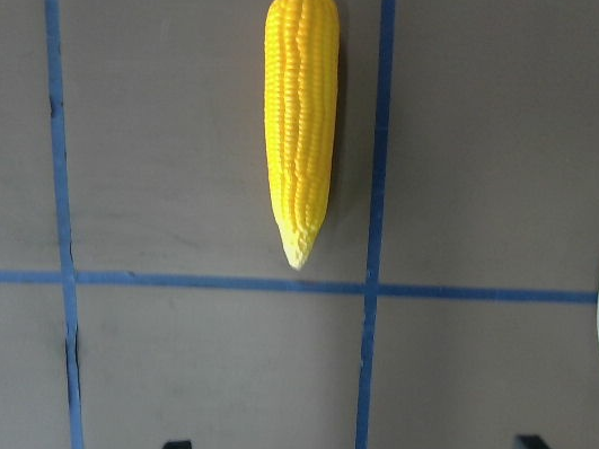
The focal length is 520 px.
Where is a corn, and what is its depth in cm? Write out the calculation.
Position in the image: (302, 23)
Opposite edges: (266, 129), (333, 130)
Size in the image = sqrt((333 - 266)**2 + (130 - 129)**2) = 67 px
Physical size ~ 4.5 cm
Distance from the camera = focal length * physical size / size in the image = 520 * 4.5 / 67 = 34.9 cm
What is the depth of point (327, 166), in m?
0.352
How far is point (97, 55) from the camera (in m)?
0.373
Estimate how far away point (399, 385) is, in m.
0.423
